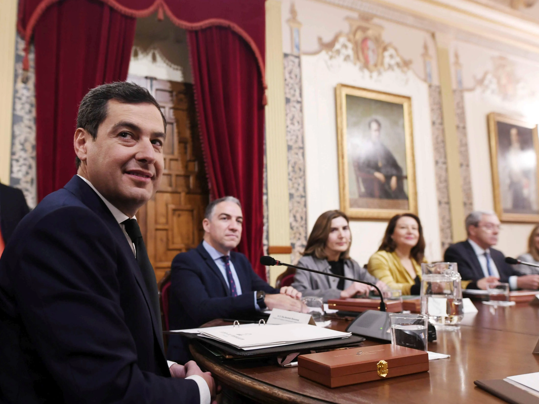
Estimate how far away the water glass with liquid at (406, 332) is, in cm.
115.2
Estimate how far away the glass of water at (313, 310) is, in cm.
184.4
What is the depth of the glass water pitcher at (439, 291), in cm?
166.6
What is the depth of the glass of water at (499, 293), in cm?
248.2
